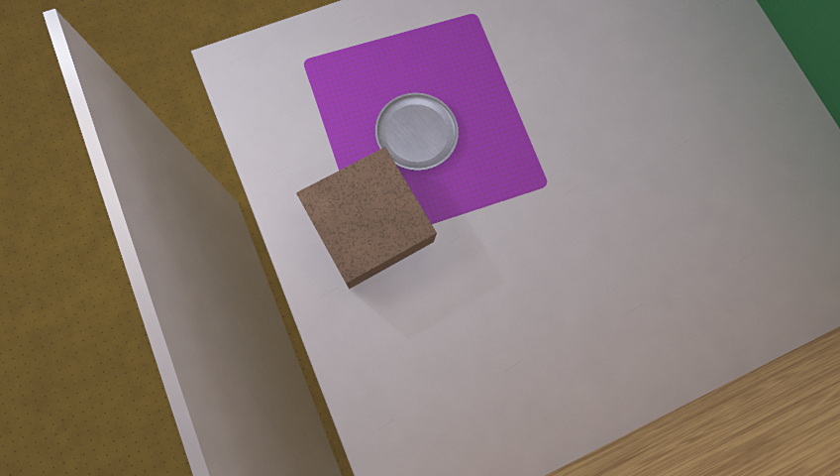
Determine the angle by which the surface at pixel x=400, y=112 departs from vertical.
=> around 88 degrees
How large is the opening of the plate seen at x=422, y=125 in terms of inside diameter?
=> around 6.2 inches
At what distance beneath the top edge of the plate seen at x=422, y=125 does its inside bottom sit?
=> around 0.4 inches
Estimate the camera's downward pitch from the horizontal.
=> around 76 degrees
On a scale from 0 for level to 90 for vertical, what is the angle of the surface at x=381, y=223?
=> around 0 degrees
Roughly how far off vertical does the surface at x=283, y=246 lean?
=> around 90 degrees
